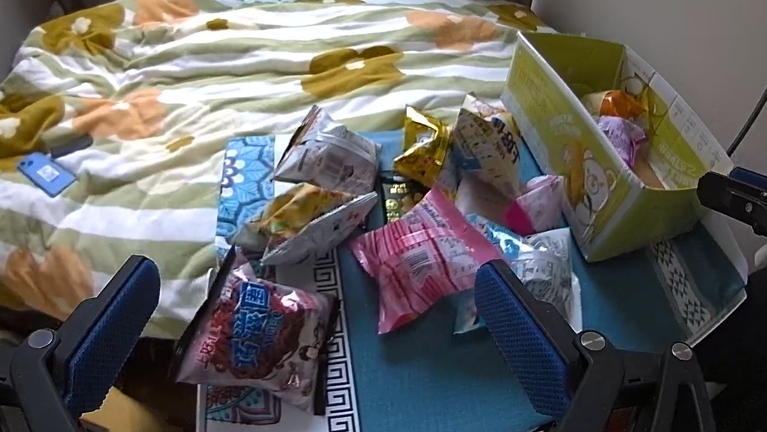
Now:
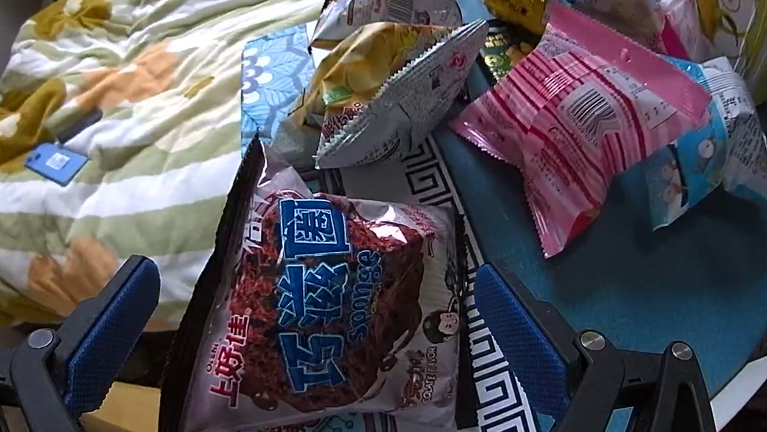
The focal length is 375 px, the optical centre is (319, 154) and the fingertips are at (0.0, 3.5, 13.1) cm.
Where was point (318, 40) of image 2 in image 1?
[279, 177]
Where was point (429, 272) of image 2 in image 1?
[306, 326]
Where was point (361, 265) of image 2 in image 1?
[273, 316]
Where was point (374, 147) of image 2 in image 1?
[294, 257]
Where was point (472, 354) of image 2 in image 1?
[328, 376]
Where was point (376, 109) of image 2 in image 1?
[297, 240]
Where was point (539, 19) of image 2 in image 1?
[433, 178]
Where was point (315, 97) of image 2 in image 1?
[267, 223]
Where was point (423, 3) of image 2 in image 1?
[351, 161]
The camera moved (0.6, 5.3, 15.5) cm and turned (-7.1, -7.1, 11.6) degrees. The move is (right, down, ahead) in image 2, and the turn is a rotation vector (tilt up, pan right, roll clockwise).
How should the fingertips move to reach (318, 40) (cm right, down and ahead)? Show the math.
Match in image 1: (279, 177)
Lens distortion: small
Without the rotation = (279, 177) rotated by (7.1, 7.1, -11.6) degrees = (326, 134)
Parallax in y = 134 - 40 = 94 px
Pixels from centre = 134 - 154 = -20 px
Depth = (focal length * move down - pixels from centre * move ahead) / parallax = (375 * 5.3 - (-20) * 15.5) / 94 = (1987.5 - (-310)) / 94 = 2297.5 / 94 = 24.4 cm
Right of the camera ≈ 0.0 cm
Down from the camera ≈ -7.7 cm
From the fingertips = (right, down, depth) - fingertips = (0.0, -7.7, 24.4) - (0.0, 3.5, 13.1) = (0.0, -11.2, 11.3) cm
Between the fingers? no
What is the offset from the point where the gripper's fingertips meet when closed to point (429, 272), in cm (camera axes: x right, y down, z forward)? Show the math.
Match in image 1: (306, 326)
Lens distortion: too large to triangulate
Depth by eye ≈ 13.8 cm
Right of the camera ≈ 4.4 cm
Down from the camera ≈ 4.6 cm
From the fingertips = (right, down, depth) - fingertips = (4.4, 4.6, 13.8) - (0.0, 3.5, 13.1) = (4.4, 1.1, 0.7) cm
Between the fingers? maybe
